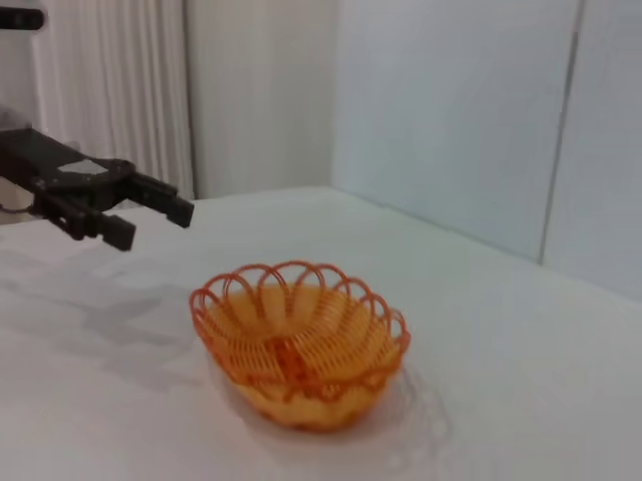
The basket located at (302, 346) lies at a distance from point (45, 152) of about 21.3 cm.
Point (240, 49) and point (364, 41) sit about 77.0 cm from each other.
Measured in 3D, the distance from point (6, 96) to point (14, 310) is 146.2 cm.
Point (184, 155) lies at a distance from point (500, 433) of about 171.9 cm.
The depth at the basket located at (302, 346) is 40.9 cm.
The camera is separated from point (184, 155) by 191.8 cm.
